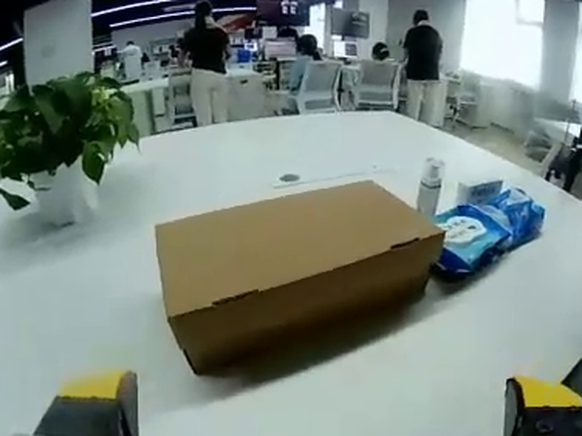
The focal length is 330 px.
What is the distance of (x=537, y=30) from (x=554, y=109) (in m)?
1.196

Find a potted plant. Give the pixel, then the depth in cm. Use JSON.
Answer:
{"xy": [53, 143], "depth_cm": 43.9}

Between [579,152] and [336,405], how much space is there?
3.422ft

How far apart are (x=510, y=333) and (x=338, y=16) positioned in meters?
3.795

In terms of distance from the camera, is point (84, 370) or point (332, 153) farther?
point (332, 153)

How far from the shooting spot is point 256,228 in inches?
13.86

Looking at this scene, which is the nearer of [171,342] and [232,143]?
[171,342]

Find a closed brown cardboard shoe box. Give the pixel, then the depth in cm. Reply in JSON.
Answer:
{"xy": [290, 263], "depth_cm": 29.7}

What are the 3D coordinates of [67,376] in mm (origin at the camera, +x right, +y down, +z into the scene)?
(-257, 172, 270)

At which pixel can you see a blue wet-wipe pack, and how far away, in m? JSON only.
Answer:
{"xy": [475, 231], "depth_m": 0.416}

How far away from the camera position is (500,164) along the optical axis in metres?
0.807

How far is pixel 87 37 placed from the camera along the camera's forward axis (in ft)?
13.535

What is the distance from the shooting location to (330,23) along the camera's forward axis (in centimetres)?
321.8

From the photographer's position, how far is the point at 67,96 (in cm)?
42.5

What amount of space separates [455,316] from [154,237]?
0.463m

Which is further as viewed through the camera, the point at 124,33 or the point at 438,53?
the point at 124,33

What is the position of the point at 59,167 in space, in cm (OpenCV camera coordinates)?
(-42.7, -9.4, 48.4)

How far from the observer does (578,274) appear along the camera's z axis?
37.7 centimetres

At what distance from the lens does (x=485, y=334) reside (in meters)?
0.311

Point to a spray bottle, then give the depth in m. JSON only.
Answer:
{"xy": [431, 186], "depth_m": 0.463}

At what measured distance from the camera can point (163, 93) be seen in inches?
115.58
